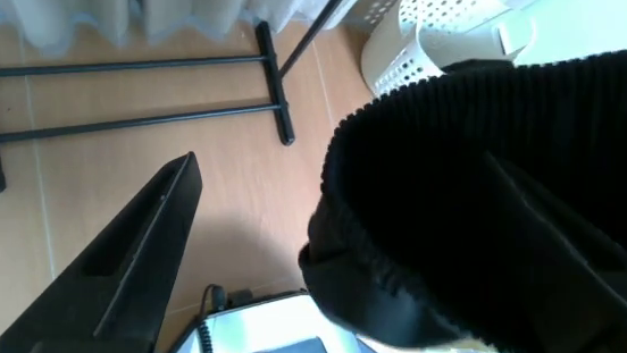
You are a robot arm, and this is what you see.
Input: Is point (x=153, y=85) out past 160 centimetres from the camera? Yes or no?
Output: no
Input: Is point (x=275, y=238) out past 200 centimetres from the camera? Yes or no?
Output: no
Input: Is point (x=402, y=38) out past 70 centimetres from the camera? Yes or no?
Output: yes
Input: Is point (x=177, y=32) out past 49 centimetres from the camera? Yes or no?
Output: yes
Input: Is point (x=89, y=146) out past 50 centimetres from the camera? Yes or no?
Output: yes
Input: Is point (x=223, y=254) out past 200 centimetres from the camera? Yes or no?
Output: no
